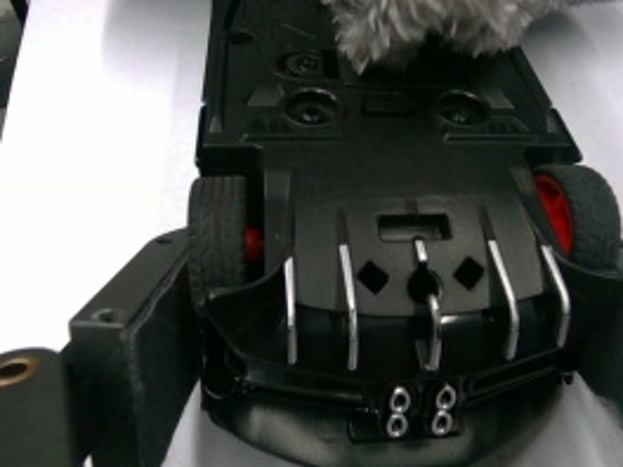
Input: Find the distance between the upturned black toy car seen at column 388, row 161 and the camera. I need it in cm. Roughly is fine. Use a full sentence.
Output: The camera is separated from the upturned black toy car seen at column 388, row 161 by 8 centimetres.
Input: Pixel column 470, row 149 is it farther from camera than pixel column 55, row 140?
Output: no
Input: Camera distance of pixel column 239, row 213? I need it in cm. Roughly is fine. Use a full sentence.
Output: Pixel column 239, row 213 appears at a camera distance of 7 centimetres.
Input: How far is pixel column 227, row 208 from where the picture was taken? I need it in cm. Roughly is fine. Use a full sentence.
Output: Along the camera's viewing axis, pixel column 227, row 208 is 7 centimetres out.
